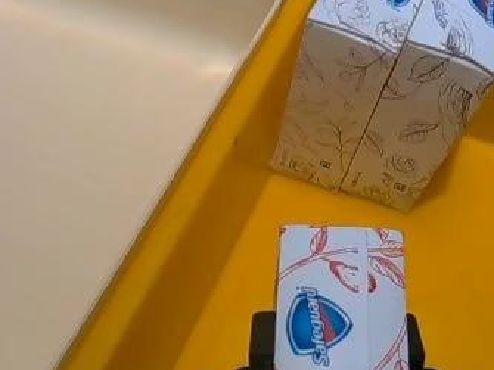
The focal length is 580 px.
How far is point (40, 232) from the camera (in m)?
0.275
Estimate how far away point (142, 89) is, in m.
0.324
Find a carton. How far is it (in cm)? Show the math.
Position in the image: (449, 67)
Opposite edges: (395, 65), (480, 103)
Size in the image = sqrt((480 - 395)^2 + (103 - 65)^2) = 93 px
Physical size: about 3.4 cm
Distance from the camera = focal length * physical size / size in the image = 580 * 3.4 / 93 = 21.2 cm
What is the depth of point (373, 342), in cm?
14.5
